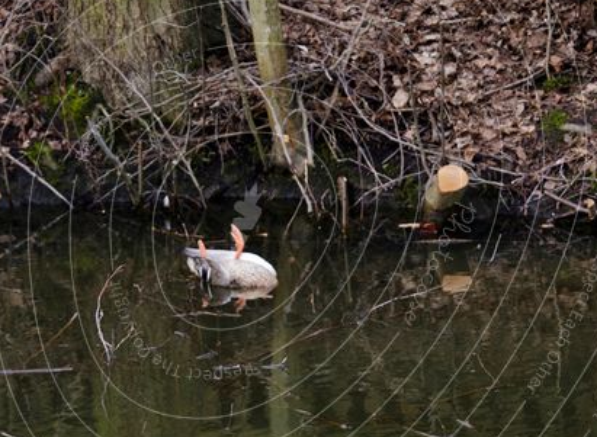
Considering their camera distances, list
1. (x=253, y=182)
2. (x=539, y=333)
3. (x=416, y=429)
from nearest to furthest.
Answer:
(x=416, y=429) → (x=539, y=333) → (x=253, y=182)

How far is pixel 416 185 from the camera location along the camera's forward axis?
10.9 meters

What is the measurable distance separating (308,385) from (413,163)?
14.6 feet

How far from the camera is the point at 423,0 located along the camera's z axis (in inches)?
480

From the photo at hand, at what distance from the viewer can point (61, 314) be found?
8407mm

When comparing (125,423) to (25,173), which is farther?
(25,173)

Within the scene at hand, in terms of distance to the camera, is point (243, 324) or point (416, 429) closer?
point (416, 429)

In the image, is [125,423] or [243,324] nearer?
[125,423]

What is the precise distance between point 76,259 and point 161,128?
167 centimetres

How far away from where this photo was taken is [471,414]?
6.48 m

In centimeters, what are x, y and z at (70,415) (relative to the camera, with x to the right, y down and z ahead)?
(-119, 103, 655)

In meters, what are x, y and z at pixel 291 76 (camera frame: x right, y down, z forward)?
(-0.06, -1.23, 11.05)

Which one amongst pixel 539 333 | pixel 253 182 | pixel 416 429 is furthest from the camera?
pixel 253 182

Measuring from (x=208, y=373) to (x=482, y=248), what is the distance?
343 cm

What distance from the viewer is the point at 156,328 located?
8.09 m

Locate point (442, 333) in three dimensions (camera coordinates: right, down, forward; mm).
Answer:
(877, 701, 7798)

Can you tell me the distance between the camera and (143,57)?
11559 millimetres

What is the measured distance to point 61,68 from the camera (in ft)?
38.4

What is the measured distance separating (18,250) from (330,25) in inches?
139

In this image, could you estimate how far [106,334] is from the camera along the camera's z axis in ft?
26.0

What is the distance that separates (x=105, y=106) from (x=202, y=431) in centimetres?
573

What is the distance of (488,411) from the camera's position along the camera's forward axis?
6.52 metres

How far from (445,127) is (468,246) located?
156 cm
